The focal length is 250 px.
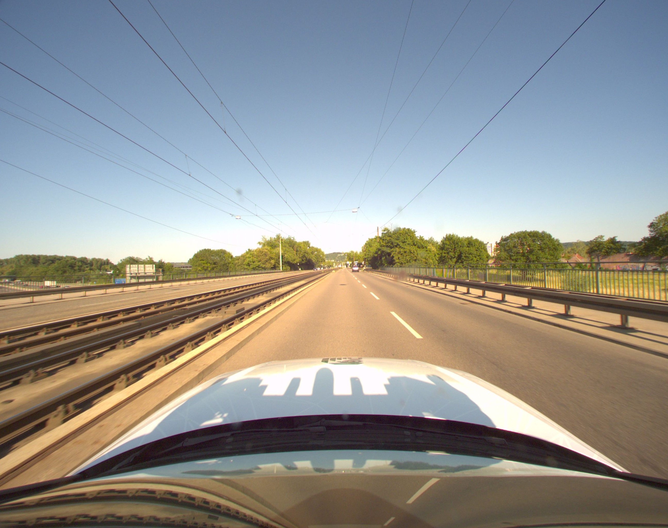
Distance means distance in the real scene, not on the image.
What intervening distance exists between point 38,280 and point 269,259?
61381 mm

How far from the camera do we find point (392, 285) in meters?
18.8

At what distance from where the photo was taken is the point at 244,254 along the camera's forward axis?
260 feet

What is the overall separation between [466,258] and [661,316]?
7868 centimetres

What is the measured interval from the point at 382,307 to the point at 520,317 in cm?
407

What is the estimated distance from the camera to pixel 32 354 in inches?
164

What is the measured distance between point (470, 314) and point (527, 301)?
10.6 ft

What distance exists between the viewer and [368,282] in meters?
21.4

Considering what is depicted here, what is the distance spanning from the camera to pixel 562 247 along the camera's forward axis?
219 feet

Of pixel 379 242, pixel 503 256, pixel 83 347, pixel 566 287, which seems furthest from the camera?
pixel 503 256

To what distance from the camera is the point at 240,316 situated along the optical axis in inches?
284

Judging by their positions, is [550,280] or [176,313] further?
[550,280]

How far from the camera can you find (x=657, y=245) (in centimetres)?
7400

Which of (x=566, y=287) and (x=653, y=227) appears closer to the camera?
(x=566, y=287)

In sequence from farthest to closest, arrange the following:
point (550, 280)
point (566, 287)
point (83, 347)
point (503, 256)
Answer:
point (503, 256)
point (550, 280)
point (566, 287)
point (83, 347)

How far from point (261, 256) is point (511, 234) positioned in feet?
246

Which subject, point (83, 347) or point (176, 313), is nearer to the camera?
point (83, 347)

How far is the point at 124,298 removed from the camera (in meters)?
14.2

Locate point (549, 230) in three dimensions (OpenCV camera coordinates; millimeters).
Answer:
(58243, -8770, 69233)

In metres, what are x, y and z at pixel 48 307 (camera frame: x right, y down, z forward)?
(-13.53, 2.06, 11.67)

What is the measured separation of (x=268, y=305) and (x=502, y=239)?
86788 mm

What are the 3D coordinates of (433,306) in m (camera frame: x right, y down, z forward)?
(3.43, 1.60, 9.10)

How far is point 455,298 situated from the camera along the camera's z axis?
11.3 metres
